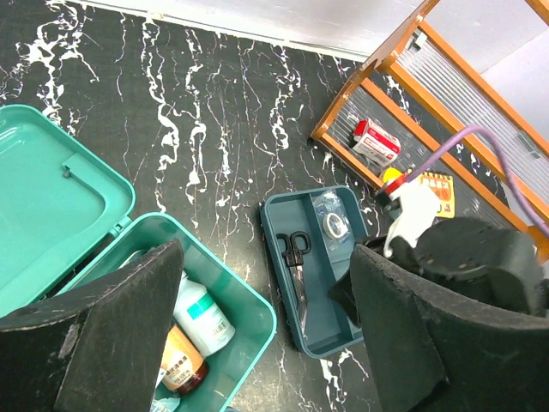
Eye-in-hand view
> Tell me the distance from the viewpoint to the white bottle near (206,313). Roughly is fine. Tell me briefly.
Around 0.35 m.
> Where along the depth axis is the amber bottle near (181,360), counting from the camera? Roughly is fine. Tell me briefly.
0.33 m.
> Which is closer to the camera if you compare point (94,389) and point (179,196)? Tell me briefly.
Going with point (94,389).
